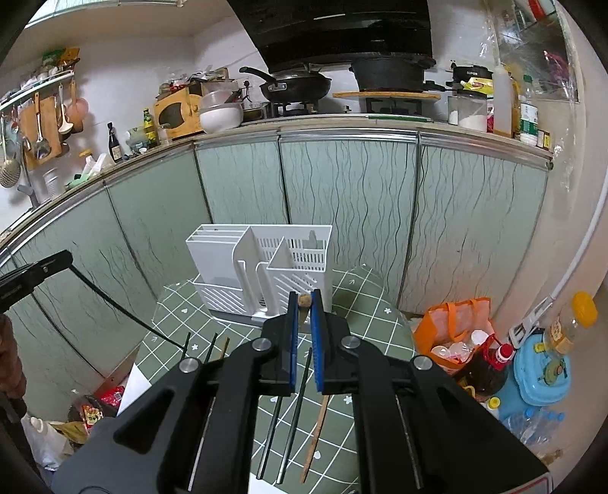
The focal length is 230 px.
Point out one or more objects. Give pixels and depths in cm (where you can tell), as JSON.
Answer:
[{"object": "white slotted utensil rack", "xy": [224, 266], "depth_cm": 38.1}, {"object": "wooden chopstick", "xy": [303, 303], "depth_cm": 11.8}, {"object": "blue tub", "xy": [539, 372]}, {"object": "orange bag", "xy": [452, 322], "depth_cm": 56.2}]

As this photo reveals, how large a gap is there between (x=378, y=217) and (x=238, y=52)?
1.406 metres

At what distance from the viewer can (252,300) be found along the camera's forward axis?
38.7cm

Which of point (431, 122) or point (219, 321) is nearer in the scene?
point (219, 321)

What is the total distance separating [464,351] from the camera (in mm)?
525

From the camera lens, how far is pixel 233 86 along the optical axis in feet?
3.810

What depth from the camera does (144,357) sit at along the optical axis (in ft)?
1.177

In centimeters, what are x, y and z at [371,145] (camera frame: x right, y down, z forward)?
(20.2, -28.3, 61.5)

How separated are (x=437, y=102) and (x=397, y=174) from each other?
24.15 inches

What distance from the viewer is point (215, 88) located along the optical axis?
1033 mm

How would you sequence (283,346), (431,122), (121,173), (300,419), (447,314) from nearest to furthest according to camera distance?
(283,346), (300,419), (431,122), (447,314), (121,173)

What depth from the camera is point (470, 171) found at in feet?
1.638

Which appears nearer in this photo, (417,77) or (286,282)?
(286,282)

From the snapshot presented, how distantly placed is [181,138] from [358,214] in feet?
3.571

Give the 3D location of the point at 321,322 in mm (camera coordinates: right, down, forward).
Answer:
(9, 34, 96)

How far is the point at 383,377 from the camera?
0.061 m

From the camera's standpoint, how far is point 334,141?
660 mm

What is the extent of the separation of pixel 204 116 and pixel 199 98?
1.113 ft
